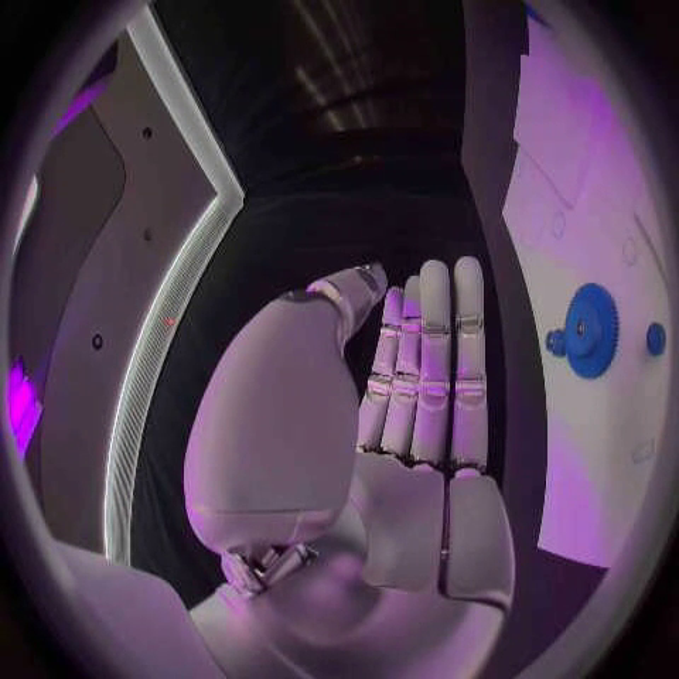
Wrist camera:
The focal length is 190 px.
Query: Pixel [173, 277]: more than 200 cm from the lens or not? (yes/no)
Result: no
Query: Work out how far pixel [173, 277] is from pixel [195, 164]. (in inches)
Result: 26.1 in
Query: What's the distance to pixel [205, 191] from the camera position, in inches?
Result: 40.5 in
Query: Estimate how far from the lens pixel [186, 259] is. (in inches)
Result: 40.8 in
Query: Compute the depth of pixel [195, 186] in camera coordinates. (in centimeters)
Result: 94.9 cm
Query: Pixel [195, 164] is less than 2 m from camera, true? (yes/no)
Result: yes
